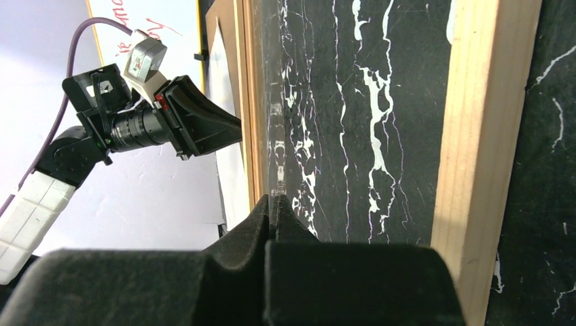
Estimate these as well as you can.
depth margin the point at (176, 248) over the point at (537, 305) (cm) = 79
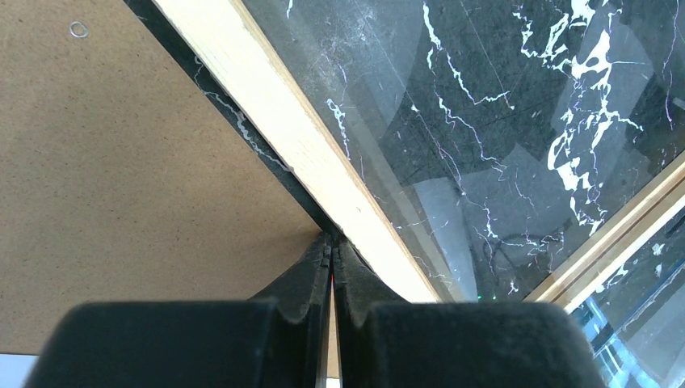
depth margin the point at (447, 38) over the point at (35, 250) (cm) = 4
